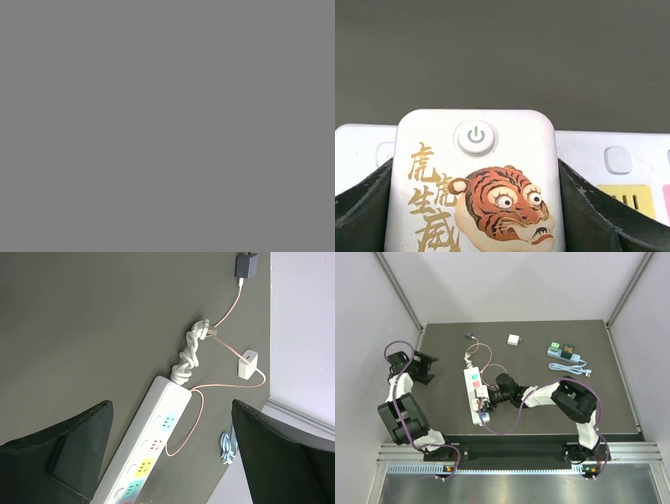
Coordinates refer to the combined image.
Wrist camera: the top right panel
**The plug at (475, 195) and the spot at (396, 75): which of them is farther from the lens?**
The spot at (396, 75).

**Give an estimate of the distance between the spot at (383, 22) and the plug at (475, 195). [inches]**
6.7 inches.

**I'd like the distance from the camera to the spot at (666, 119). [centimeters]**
25.9 centimeters.

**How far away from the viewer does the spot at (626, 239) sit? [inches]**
2.9 inches.

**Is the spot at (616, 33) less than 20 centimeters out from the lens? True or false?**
False.

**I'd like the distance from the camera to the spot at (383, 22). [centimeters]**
23.4 centimeters.

